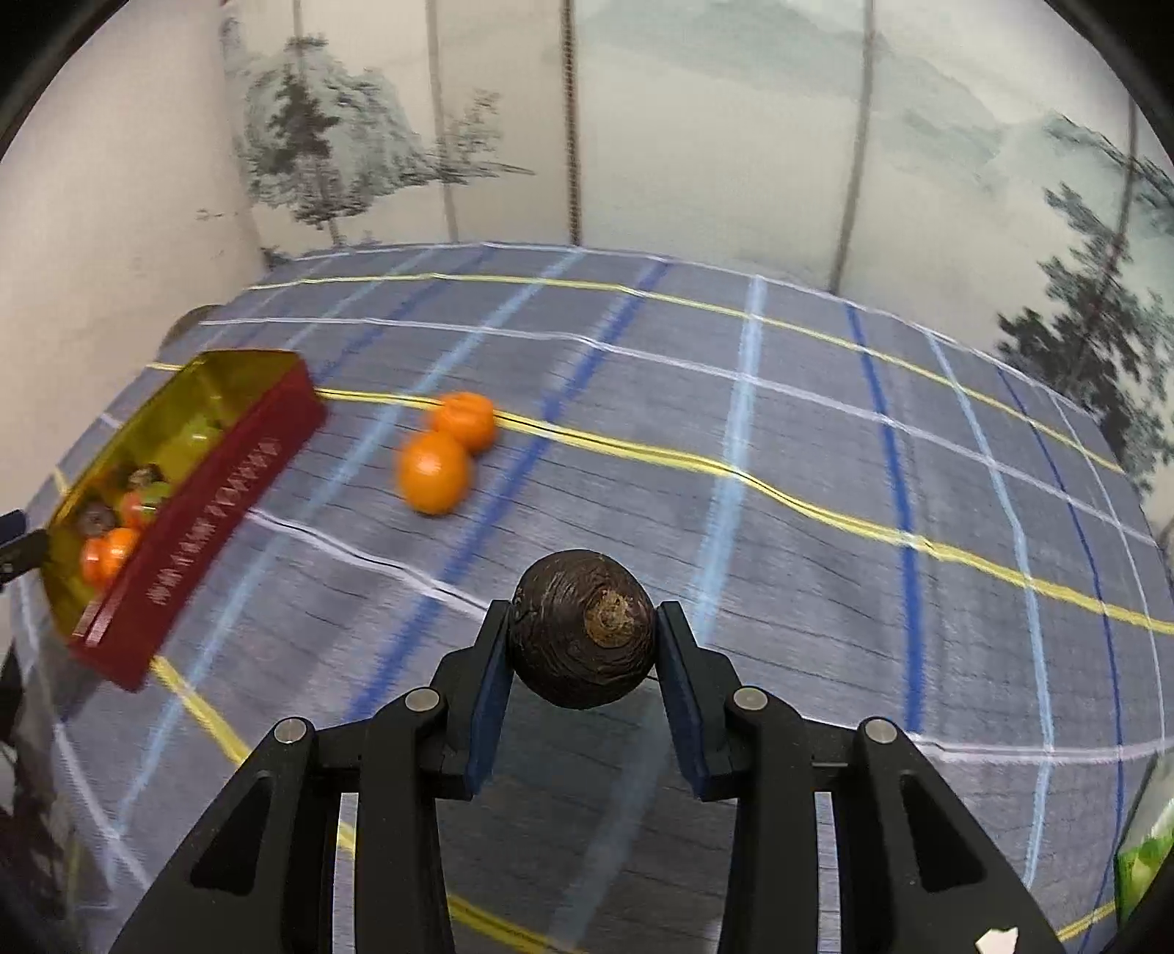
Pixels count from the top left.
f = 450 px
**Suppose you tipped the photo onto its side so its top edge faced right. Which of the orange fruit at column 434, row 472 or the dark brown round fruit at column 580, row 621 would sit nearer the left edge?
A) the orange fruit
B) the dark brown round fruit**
B

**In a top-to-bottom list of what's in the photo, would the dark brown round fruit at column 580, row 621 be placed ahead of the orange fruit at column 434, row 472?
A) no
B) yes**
A

